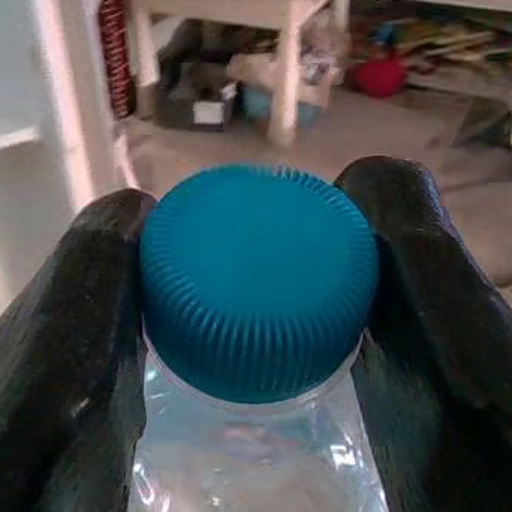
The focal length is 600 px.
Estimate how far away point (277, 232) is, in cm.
7.6
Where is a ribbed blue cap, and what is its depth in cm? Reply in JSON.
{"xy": [258, 256], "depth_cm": 7.3}
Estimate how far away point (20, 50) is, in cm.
41.4
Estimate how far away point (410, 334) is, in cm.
6.5
